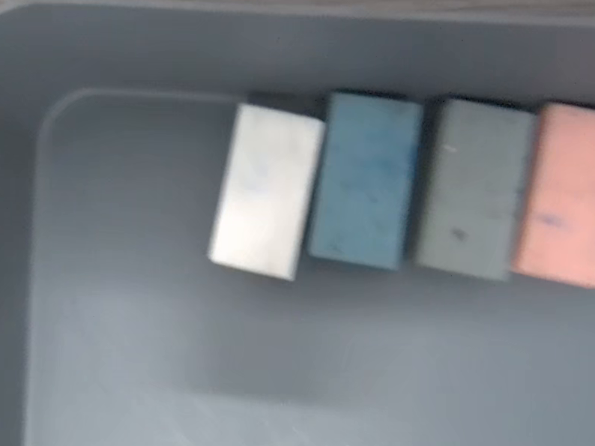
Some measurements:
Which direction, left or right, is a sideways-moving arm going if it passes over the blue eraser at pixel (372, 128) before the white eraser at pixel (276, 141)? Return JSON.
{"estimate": "left"}
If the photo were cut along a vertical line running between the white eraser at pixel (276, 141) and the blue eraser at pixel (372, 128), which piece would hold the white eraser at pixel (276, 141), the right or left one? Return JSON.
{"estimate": "left"}
